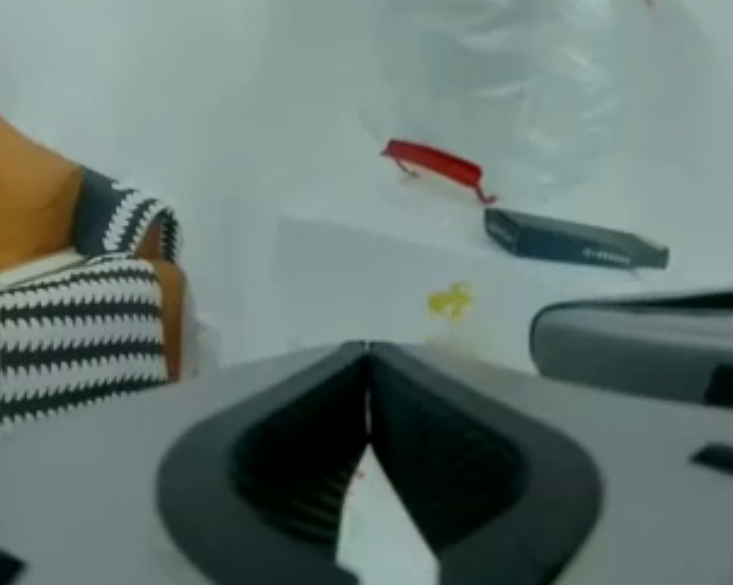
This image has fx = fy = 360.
[request] Estimate how far from the lens the surface at (712, 81) is.
Options: 35.1 cm | 20.1 cm
[reply] 35.1 cm
[request] For this image, determine the depth of the surface at (258, 178).
Options: 134.2 cm | 91.1 cm | 61.8 cm
[reply] 61.8 cm
[request] Which has the larger depth value, the surface at (498, 115) or the surface at (277, 156)?
Options: the surface at (498, 115) | the surface at (277, 156)
[reply] the surface at (277, 156)
[request] What's the z-distance of the surface at (93, 168) from the camera?
Options: 73.9 cm | 132.1 cm
[reply] 73.9 cm
